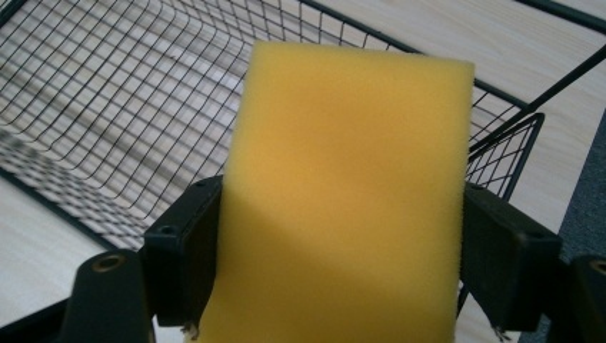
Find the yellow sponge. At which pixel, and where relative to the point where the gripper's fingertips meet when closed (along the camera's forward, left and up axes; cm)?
[343, 207], offset (-2.8, -0.2, -0.3)

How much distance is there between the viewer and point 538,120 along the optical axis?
0.14 m

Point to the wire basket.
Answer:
(107, 107)

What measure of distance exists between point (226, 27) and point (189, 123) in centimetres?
8.3

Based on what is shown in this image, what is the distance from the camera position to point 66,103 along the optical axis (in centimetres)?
23.0

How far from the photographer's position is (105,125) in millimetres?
224

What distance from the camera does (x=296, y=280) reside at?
0.08 meters

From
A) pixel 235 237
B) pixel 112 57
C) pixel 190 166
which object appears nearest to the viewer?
pixel 235 237

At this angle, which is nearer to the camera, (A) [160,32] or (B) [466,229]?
(B) [466,229]

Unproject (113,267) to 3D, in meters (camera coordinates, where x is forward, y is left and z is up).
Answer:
(0.062, 0.038, -0.019)

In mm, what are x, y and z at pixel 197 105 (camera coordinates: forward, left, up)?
(224, 75, 48)

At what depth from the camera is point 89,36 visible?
0.24 m

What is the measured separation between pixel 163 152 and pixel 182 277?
169mm

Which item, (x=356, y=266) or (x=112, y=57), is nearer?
(x=356, y=266)

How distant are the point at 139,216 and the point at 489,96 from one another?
0.26 metres

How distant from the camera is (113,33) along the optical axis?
243 millimetres

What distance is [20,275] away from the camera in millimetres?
201

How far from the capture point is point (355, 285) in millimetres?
82

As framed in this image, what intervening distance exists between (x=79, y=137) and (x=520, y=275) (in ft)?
0.87
